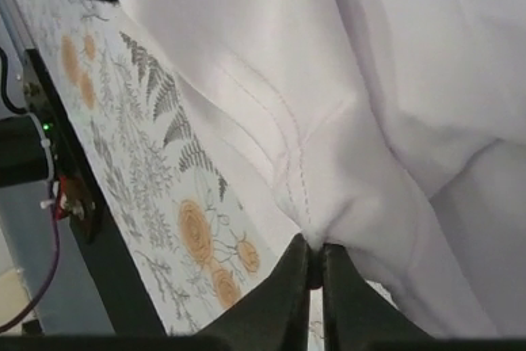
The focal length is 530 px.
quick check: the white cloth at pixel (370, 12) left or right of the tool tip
Right
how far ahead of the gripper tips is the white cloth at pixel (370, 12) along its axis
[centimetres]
6.5 centimetres
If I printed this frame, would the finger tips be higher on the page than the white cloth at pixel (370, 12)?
No
